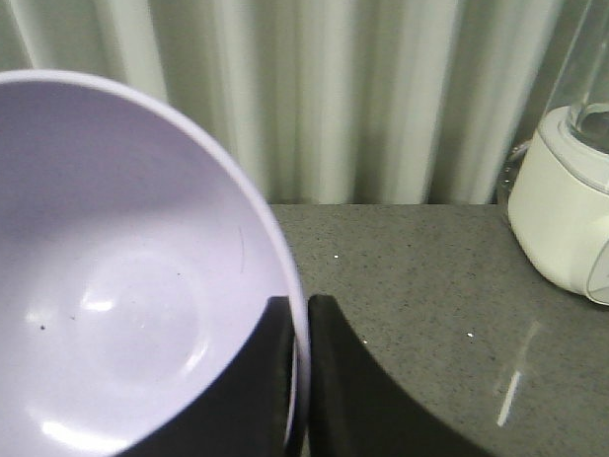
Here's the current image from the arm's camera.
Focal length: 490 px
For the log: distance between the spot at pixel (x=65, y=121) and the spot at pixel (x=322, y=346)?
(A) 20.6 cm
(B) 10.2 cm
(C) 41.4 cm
B
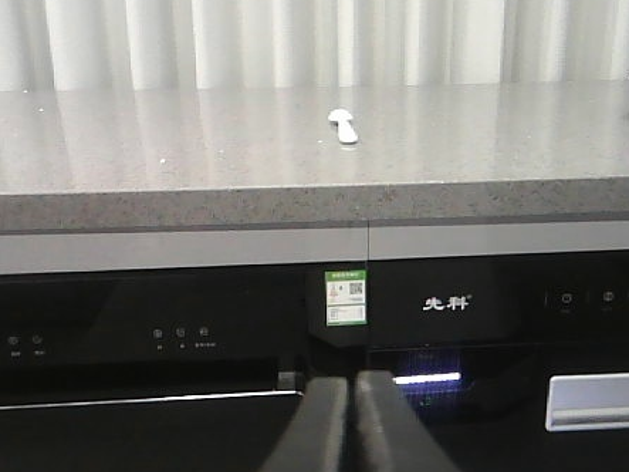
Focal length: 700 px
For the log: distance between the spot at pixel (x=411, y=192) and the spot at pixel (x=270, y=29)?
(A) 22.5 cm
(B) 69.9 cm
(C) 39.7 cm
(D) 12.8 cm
B
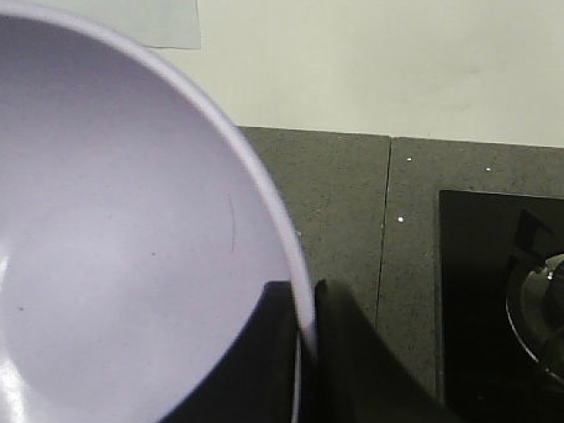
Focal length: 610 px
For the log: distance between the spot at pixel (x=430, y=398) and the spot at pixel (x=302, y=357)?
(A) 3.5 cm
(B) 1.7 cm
A
